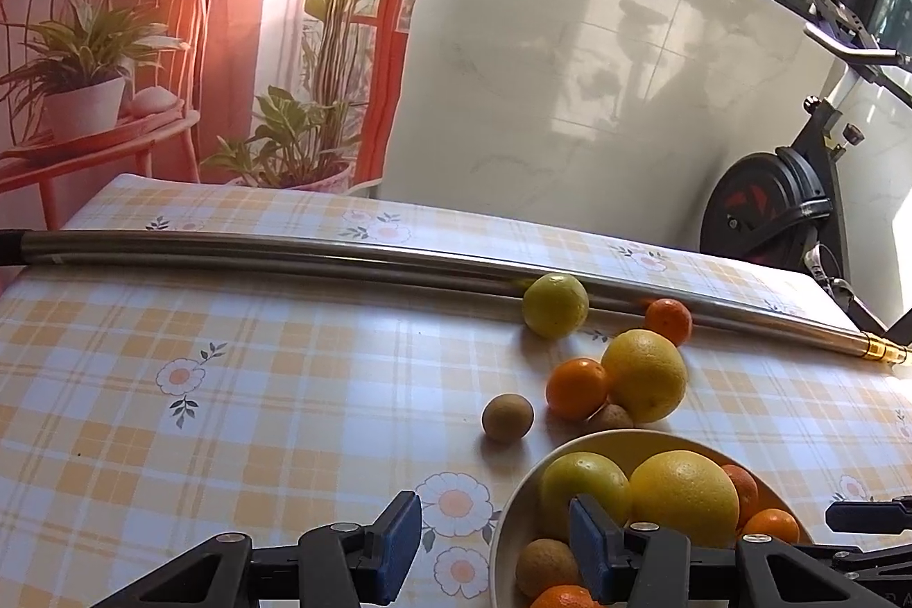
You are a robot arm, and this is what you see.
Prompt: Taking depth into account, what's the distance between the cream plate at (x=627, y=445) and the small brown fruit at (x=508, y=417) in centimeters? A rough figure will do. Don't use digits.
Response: seven centimetres

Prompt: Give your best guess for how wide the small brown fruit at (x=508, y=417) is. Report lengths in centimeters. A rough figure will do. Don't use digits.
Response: three centimetres

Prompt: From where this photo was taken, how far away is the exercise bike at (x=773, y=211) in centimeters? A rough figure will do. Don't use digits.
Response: one hundred sixteen centimetres

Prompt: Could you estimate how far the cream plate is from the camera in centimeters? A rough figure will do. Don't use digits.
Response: twenty-nine centimetres

